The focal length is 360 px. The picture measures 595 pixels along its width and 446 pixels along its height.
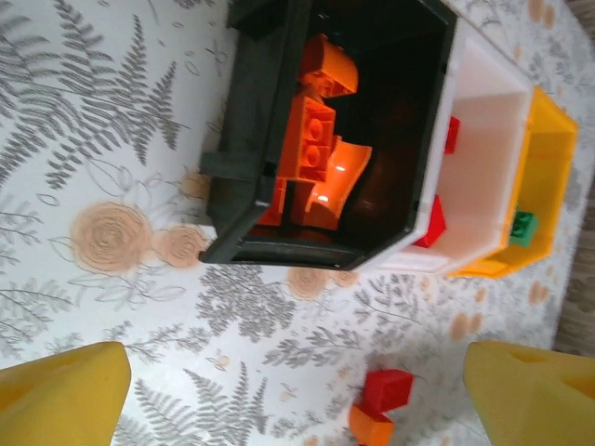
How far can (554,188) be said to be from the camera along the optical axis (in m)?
0.38

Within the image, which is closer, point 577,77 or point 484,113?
point 484,113

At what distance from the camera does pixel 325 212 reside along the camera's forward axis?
0.26 meters

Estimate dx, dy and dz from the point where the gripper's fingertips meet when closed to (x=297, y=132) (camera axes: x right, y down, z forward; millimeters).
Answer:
(-4, -87, 116)

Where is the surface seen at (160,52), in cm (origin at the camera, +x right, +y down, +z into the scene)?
(-7.9, -9.6, 20.2)

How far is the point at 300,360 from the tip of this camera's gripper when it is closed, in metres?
0.22

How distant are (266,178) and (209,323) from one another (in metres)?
0.13

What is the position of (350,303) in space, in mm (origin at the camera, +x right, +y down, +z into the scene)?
(45, 72, 325)

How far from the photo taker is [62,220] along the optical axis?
0.19 metres

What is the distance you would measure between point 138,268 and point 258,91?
123mm

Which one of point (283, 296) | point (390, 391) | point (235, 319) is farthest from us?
point (390, 391)

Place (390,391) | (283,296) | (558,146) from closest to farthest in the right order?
(283,296)
(390,391)
(558,146)

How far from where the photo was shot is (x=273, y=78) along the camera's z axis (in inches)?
6.59

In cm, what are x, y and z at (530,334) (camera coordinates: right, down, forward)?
(37.9, 18.4, 59.2)

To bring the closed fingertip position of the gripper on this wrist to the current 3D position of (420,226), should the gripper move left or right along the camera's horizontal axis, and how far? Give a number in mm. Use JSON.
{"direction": "right", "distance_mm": 77}

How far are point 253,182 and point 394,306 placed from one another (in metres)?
0.25

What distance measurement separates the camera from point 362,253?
0.26 meters

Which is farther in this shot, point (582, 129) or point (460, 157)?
point (582, 129)

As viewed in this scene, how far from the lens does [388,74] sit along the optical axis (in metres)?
0.27

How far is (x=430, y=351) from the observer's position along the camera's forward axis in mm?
417

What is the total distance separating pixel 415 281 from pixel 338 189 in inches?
6.75

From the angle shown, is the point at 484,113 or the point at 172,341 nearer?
the point at 172,341

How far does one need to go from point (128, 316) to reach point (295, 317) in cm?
12.5

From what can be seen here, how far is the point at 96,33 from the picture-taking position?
0.600ft

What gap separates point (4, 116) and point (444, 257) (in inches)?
12.60

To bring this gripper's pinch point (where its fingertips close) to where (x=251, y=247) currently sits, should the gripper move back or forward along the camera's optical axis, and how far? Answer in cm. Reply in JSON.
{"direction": "forward", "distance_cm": 11.2}

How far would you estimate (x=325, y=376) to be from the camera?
32.1 centimetres
